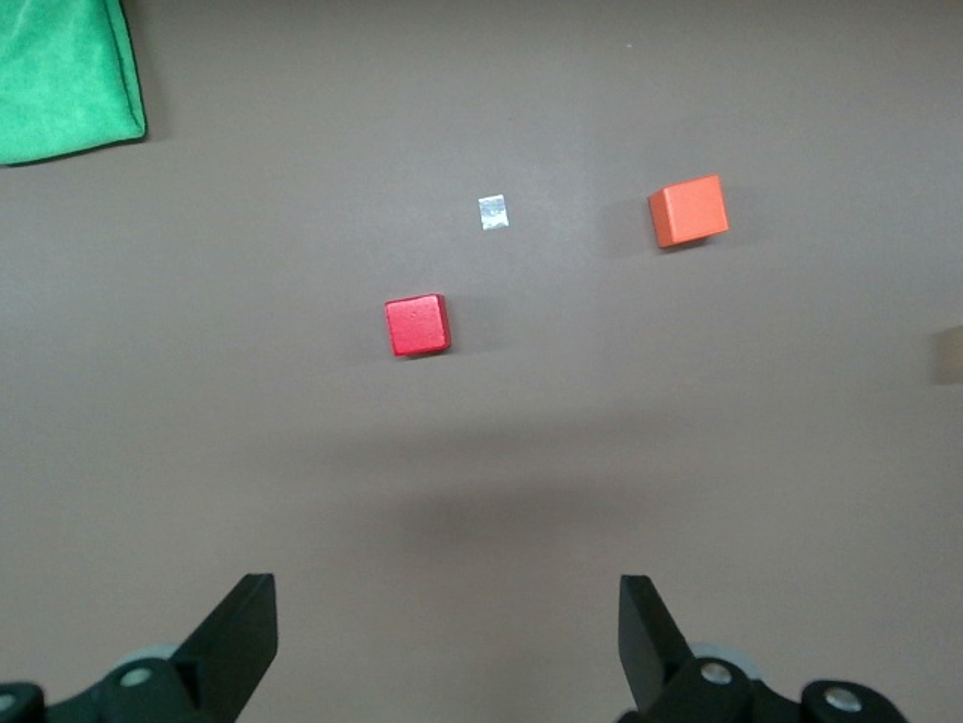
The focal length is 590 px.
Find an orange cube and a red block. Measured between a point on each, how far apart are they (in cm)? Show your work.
Orange cube: pixel (688, 211), depth ≈ 50.3 cm
Red block: pixel (419, 326), depth ≈ 52.3 cm
Difference across the image ≈ 25.5 cm
Depth difference = 52.3 − 50.3 = 2.0 cm
Straight-line distance = √(difference across the image² + depth difference²) = √(25.5² + 2.0²) = 25.6 cm
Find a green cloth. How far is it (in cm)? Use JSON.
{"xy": [62, 76], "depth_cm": 51.6}
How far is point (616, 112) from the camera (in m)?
0.542
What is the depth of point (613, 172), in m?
0.548
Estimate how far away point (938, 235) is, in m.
0.548
